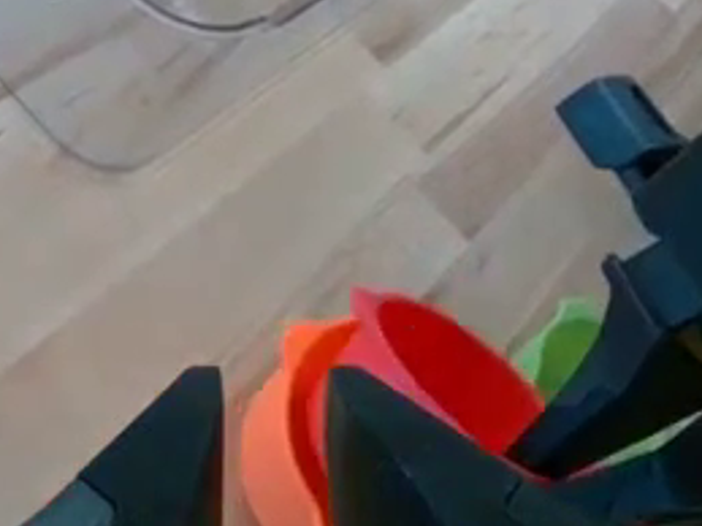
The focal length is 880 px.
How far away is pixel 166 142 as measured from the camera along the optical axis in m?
0.374

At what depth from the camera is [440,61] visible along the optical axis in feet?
1.600

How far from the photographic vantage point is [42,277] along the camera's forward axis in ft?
1.043

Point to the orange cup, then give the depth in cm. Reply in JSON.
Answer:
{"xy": [280, 473], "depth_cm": 28.5}

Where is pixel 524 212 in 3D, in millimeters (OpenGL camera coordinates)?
(85, 26, -466)

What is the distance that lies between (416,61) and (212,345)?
8.38 inches

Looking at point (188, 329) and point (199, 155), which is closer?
point (188, 329)

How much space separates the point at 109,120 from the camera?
14.32 inches

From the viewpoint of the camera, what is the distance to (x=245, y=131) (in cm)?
39.8

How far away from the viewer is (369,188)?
42.0cm

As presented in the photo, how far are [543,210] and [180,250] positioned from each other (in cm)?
20.7

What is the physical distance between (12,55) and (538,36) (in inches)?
12.46

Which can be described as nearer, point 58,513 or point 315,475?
point 58,513

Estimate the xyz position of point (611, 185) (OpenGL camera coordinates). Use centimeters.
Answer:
(13.9, 4.2, -51.0)

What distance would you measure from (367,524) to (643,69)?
541 mm

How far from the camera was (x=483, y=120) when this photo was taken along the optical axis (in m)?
0.482

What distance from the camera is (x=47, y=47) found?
0.363 meters
